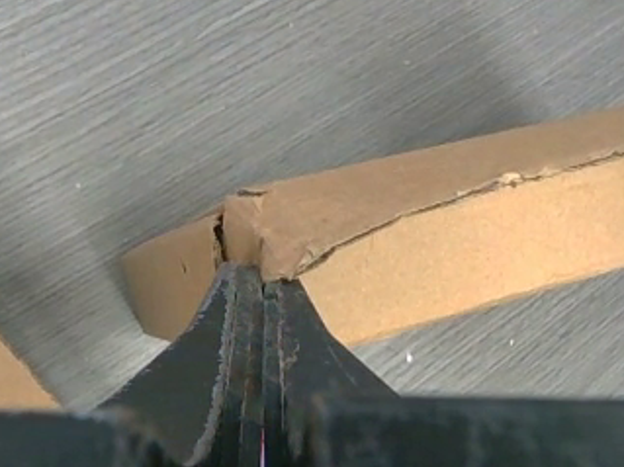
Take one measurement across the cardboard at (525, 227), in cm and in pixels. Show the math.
True size ≈ 3.9 cm
Endpoints: (504, 133), (539, 289)
Size in the image = √((539 − 504)² + (289 − 133)²) = 160 px
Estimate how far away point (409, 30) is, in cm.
32.7
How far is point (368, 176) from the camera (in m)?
0.172
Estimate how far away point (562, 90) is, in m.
0.350
